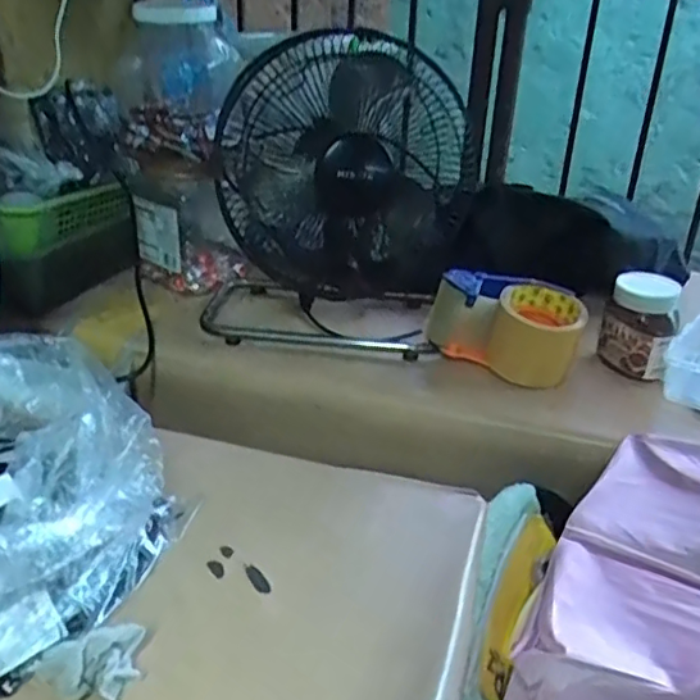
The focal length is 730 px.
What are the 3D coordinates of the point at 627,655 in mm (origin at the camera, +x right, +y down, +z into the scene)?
(174, 192, 457)

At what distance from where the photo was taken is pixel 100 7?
1142 millimetres

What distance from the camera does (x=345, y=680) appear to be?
0.444 metres

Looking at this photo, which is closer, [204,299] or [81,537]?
[81,537]

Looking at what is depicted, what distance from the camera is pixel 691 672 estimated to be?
444 mm

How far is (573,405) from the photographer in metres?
0.732

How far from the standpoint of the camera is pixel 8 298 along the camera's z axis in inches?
33.20

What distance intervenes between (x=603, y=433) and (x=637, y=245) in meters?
0.312

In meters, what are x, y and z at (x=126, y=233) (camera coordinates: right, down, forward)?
(-0.296, -0.153, 0.963)

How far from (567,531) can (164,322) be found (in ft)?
1.759

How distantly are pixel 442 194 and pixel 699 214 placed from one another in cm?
198.2

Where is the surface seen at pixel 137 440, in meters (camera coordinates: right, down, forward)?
(-0.150, 0.064, 0.516)

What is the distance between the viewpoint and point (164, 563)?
19.73 inches

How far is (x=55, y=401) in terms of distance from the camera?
21.82 inches

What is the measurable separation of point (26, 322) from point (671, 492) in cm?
70.7

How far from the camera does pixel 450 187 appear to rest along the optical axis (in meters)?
0.845

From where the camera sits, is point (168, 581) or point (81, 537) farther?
point (168, 581)

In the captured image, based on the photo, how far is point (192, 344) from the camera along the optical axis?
83.9cm

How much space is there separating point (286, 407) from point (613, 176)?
198.1 centimetres

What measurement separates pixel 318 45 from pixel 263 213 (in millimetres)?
178

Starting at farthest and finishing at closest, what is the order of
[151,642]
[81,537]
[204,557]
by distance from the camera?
[204,557] > [151,642] > [81,537]

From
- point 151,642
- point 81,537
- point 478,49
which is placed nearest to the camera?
point 81,537

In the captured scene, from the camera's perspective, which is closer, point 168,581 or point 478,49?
point 168,581
